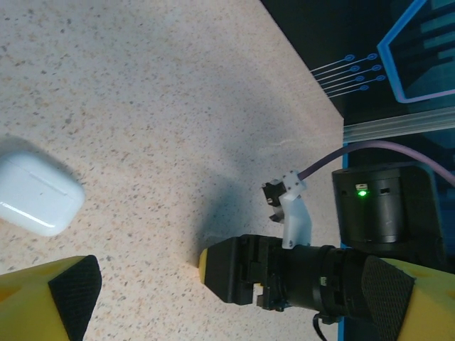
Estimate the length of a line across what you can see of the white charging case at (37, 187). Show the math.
Real span ≈ 4.4 cm
Edge pixels: (20, 226), (49, 164)
Span in pixels = √((49 − 20)² + (226 − 164)²) = 68 px
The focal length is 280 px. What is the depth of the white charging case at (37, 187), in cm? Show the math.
Distance = focal length × real span / span in pixels = 280 × 4.4 / 68 = 18.1 cm
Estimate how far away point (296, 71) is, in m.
0.56
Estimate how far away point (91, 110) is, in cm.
23.4
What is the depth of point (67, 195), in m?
0.20
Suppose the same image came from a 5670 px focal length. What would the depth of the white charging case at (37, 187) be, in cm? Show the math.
Distance = focal length × real span / span in pixels = 5670 × 4.4 / 68 = 366.9 cm
